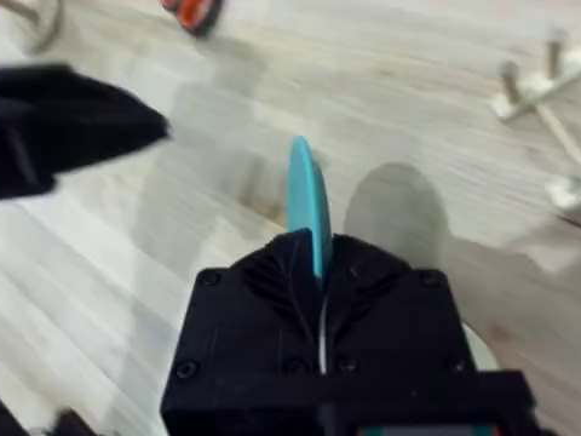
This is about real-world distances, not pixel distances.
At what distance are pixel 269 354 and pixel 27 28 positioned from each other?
646 millimetres

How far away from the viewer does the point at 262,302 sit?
0.155 metres

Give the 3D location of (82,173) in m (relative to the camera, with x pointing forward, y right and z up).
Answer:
(0.522, -0.237, 0.051)

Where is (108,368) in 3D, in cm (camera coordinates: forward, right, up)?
(47.3, -18.8, -15.6)

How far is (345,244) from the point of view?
181mm

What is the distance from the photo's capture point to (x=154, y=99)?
0.470 m

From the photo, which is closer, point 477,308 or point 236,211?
point 477,308

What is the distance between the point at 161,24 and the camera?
474 mm

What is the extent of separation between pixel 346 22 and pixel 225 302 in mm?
284

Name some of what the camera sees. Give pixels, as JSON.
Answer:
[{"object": "plate", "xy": [309, 199]}]

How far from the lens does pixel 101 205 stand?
50.0 cm

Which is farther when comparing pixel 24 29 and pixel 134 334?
pixel 24 29

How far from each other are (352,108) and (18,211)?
46.6 centimetres

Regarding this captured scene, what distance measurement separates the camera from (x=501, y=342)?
0.280m

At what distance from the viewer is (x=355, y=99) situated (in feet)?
1.138

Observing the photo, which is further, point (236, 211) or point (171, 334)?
point (171, 334)

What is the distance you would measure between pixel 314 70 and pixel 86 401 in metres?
0.414

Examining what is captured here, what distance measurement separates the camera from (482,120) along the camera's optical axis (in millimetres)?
294
